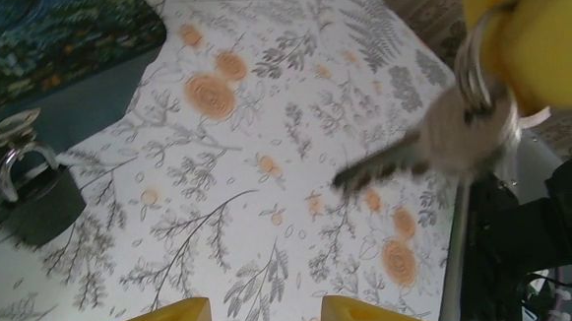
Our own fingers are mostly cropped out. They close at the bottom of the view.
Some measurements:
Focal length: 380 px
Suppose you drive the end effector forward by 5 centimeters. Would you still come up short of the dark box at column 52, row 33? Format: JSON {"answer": true}
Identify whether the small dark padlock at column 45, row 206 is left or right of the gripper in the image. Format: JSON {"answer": "left"}
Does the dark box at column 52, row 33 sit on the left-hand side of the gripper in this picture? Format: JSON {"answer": true}
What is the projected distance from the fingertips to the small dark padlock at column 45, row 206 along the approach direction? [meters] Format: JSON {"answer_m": 0.079}
